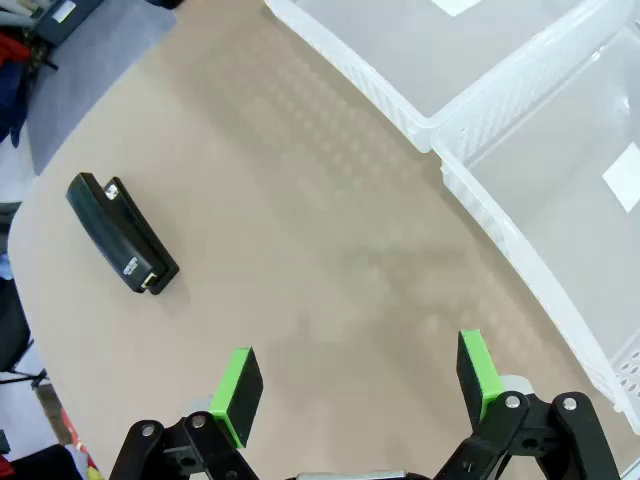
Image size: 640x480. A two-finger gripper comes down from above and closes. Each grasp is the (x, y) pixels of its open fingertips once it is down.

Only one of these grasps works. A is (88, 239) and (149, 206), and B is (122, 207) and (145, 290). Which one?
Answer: A

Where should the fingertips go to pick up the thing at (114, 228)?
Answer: [[96, 257], [142, 194]]

